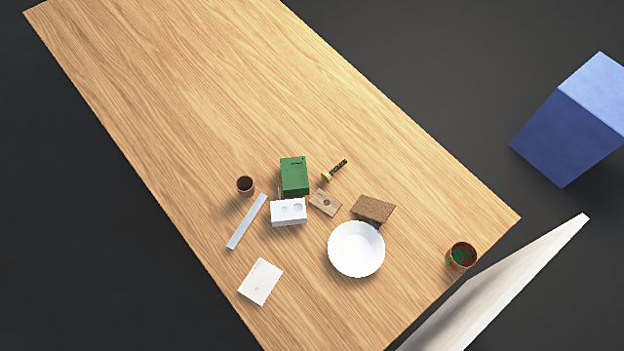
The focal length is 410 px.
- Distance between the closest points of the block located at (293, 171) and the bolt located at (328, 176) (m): 0.039
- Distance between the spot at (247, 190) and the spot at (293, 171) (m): 0.148
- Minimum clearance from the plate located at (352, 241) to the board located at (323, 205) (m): 0.035
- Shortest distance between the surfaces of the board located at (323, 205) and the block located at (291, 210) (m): 0.010
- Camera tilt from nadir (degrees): 26
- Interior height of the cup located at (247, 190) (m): 0.061
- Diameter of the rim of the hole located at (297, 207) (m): 0.027
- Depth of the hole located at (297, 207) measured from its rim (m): 0.006
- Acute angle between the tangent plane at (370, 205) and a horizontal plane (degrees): 32
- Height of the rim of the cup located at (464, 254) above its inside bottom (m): 0.057
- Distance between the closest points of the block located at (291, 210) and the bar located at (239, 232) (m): 0.021
